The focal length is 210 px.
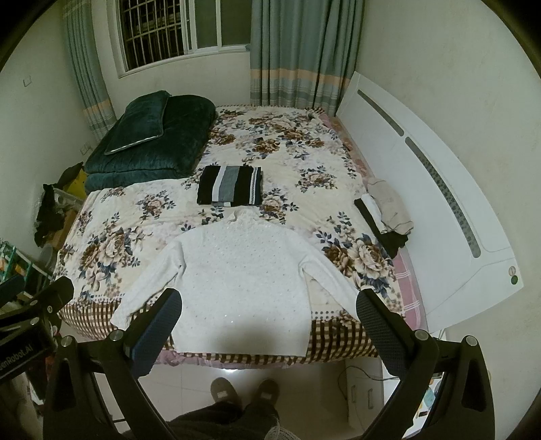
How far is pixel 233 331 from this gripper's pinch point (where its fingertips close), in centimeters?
59.3

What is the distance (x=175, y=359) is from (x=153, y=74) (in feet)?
7.41

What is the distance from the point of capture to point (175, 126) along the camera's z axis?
1.05 metres

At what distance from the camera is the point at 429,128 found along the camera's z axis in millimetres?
680

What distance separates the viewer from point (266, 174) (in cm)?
105.5

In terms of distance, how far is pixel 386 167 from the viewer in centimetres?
102.1

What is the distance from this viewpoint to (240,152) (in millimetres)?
1152

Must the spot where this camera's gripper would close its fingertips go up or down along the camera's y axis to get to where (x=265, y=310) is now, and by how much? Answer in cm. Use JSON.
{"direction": "down", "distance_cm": 24.0}

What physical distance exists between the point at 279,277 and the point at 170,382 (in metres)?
0.92

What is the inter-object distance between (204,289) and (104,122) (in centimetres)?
221.9

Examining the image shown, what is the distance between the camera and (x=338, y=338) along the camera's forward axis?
60.9 centimetres

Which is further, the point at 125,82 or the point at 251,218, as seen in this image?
the point at 125,82

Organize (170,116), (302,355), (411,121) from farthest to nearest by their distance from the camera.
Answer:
(170,116)
(411,121)
(302,355)

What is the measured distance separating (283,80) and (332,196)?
4.151 ft

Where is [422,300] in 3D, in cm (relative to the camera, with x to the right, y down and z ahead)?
(68.3, 31.7, 69.8)

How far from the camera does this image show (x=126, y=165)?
0.97 m

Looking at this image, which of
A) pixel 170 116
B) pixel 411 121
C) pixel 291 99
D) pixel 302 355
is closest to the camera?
pixel 302 355

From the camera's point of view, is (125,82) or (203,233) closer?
(203,233)

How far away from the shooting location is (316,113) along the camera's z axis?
1491 mm

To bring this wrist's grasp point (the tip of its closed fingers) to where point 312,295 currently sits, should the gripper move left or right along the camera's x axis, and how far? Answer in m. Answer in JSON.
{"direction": "right", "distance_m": 0.154}

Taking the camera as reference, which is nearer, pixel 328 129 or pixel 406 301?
pixel 406 301

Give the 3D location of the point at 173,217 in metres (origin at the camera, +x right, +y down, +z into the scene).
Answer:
(-0.436, -0.053, 0.882)

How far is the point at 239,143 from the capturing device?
120.2cm

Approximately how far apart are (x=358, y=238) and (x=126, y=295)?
1.00 metres

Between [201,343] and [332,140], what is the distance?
1.36 metres

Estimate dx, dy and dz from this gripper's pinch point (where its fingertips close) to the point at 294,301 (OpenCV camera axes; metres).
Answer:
(0.088, 0.215, 0.562)

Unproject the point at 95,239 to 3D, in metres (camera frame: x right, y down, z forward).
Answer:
(-0.884, 0.050, 0.789)
